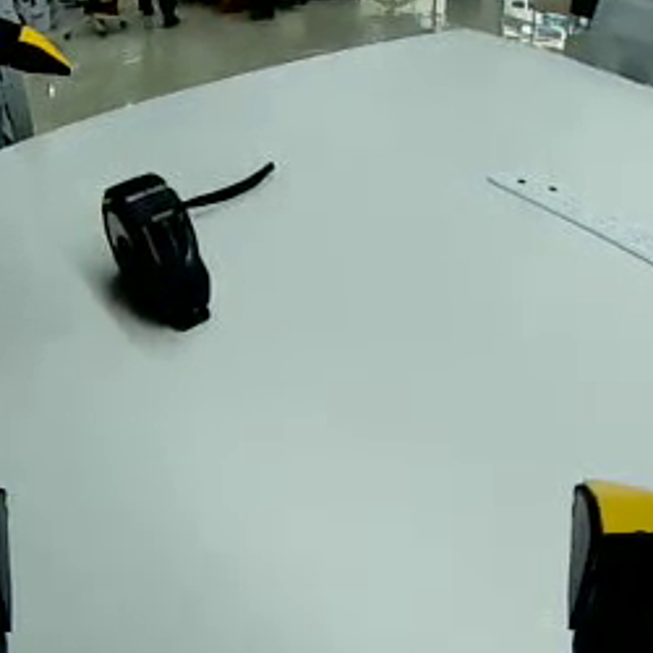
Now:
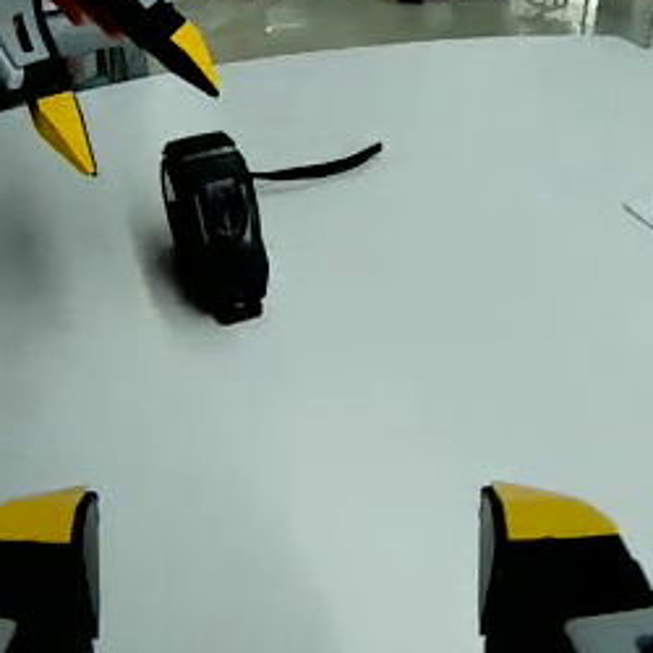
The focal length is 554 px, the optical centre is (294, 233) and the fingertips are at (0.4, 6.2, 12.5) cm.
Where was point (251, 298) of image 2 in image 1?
[202, 306]
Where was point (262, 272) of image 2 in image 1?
[205, 283]
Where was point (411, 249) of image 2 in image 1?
[319, 248]
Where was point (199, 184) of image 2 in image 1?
[146, 218]
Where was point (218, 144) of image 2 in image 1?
[151, 184]
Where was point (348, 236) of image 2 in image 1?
[265, 246]
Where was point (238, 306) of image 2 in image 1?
[194, 313]
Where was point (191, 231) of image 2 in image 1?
[142, 258]
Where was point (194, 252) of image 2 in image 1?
[144, 274]
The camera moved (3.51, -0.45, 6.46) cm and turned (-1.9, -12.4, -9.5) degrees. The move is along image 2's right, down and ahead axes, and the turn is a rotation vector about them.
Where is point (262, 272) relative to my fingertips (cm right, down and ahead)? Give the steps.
Same point in image 1: (205, 283)
Lens distortion: small
Without the rotation = (205, 283) rotated by (1.9, 12.4, 9.5) degrees = (320, 259)
Parallax in x = 320 - 262 = 58 px
Pixels from centre = 320 - 294 = 26 px
Depth = (focal length * move right - pixels from centre * move ahead) / parallax = (554 * 3.51 - 26 * 6.46) / 58 = (1944.54 - 167.96) / 58 = 1776.58 / 58 = 30.6 cm
Right of the camera = (x - centre x) * depth / focal length = (262 - 294) * 30.6 / 554 = -1.8 cm
Down from the camera = (y - centre y) * depth / focal length = (272 - 233) * 30.6 / 554 = 2.2 cm
From the fingertips = (right, down, depth) - fingertips = (-1.8, 2.2, 30.6) - (0.4, 6.2, 12.5) = (-2.2, -4.0, 18.1) cm
If I closed now, would that point be between the fingertips? no
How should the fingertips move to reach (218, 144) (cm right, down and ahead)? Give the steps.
Same point in image 1: (151, 184)
Lens distortion: small
Without the rotation = (151, 184) rotated by (1.9, 12.4, 9.5) degrees = (284, 155)
Parallax in x = 284 - 218 = 66 px
Pixels from centre = 284 - 294 = -10 px
Depth = (focal length * move right - pixels from centre * move ahead) / parallax = (554 * 3.51 - (-10) * 6.46) / 66 = (1944.54 - (-64.6)) / 66 = 2009.14 / 66 = 30.4 cm
Right of the camera = (x - centre x) * depth / focal length = (218 - 294) * 30.4 / 554 = -4.2 cm
Down from the camera = (y - centre y) * depth / focal length = (144 - 233) * 30.4 / 554 = -4.9 cm
From the fingertips = (right, down, depth) - fingertips = (-4.2, -4.9, 30.4) - (0.4, 6.2, 12.5) = (-4.6, -11.1, 17.9) cm
If I closed now, would that point be between the fingertips? no
